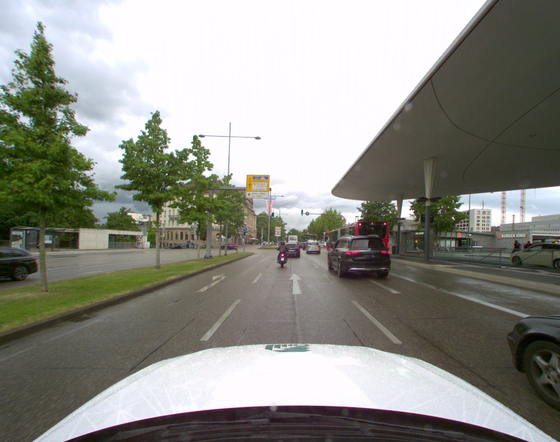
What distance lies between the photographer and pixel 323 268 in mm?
15398

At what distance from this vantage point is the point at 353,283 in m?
9.88

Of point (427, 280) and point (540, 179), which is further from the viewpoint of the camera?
point (540, 179)

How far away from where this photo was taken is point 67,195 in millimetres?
8103

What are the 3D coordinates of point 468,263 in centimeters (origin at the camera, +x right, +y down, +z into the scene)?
(1181, 266, 1658)

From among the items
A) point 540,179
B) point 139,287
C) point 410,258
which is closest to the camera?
point 139,287

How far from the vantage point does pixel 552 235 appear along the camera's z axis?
44787 millimetres

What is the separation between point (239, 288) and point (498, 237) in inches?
2370

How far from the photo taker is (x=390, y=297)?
7.16 m

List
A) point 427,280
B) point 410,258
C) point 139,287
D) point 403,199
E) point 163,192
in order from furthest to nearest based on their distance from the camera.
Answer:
point 403,199 > point 410,258 > point 163,192 > point 427,280 > point 139,287

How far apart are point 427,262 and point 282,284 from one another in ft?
36.4

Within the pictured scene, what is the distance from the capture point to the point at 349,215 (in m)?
41.6

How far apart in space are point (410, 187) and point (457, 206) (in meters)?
24.2

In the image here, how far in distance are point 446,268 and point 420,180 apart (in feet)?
45.5

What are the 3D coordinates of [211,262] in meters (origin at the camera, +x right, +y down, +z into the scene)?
(-4.95, 2.99, 19.50)

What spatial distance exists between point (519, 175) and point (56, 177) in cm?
2967

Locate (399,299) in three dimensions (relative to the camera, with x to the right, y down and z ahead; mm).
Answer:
(3207, 2075, 7049)

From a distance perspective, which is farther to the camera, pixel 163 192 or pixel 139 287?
pixel 163 192

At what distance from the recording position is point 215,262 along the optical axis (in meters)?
18.6

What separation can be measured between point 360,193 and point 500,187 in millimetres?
13365

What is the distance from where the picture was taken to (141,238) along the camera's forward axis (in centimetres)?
5234

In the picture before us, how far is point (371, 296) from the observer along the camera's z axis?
7.35 meters

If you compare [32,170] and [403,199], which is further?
[403,199]
